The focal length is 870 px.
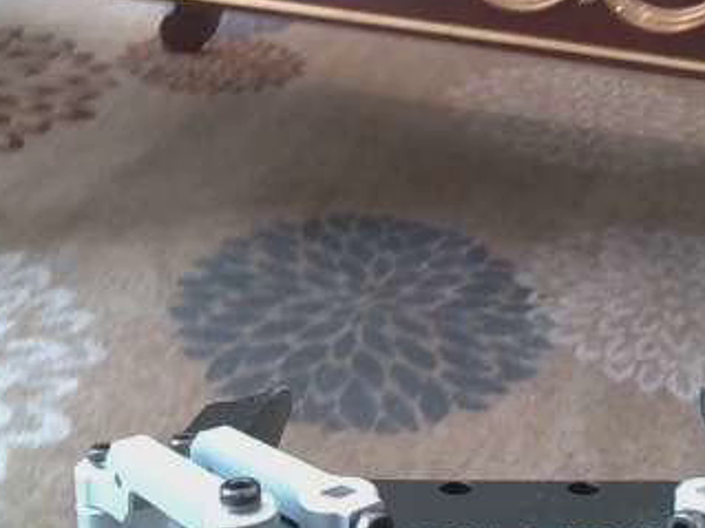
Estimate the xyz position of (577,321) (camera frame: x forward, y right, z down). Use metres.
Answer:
(0.879, 0.233, 0.059)

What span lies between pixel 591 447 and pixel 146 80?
0.943 m

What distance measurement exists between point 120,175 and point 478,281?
47.3cm

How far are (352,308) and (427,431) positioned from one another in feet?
0.615

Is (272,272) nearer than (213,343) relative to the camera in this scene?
No

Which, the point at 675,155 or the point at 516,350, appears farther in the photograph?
the point at 675,155

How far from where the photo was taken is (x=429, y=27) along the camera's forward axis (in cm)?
66.5

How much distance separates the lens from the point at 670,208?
110.5 cm

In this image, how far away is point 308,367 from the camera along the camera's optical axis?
805 mm

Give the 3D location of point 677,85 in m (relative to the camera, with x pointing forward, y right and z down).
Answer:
(1.532, 0.601, -0.332)

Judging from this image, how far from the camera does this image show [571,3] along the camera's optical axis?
0.626m

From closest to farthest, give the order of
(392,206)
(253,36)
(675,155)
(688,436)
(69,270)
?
(688,436)
(69,270)
(392,206)
(675,155)
(253,36)

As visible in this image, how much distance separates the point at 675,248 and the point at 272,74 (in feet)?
2.425

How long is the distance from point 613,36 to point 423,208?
0.467m

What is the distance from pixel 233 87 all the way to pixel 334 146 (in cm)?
26.2

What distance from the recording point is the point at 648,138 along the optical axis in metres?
1.304

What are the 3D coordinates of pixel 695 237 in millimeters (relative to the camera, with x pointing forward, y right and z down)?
(1042, 428, -32)

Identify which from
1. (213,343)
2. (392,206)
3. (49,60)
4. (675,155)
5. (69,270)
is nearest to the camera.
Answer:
(213,343)

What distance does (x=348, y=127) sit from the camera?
4.168 ft

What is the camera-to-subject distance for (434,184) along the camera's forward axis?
1.128 metres

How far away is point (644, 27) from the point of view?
621 millimetres

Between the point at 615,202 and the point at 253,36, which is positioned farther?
the point at 253,36

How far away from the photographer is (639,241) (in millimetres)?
1025
